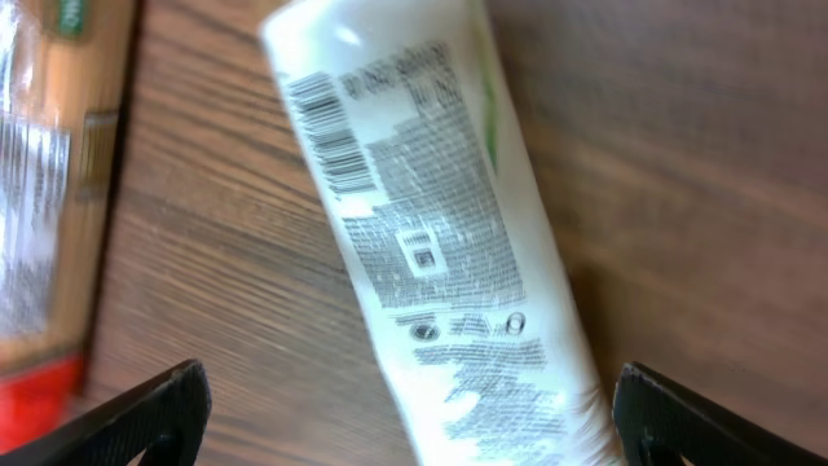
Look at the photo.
Query: left or right to line up w/ the long packet at (65, 36)? Reply in plain English.
Result: Left, judging by the image.
Query: Distance from the jaw tips to the long packet at (65, 36) along the approach axis? Use centimeters. No need to be exact. Reply in plain English.
Result: The long packet at (65, 36) is 5 centimeters ahead.
Query: Check the wrist cam and decide if the hand goes up or down to aim at the long packet at (65, 36). Reply in plain English.
Result: Go up.
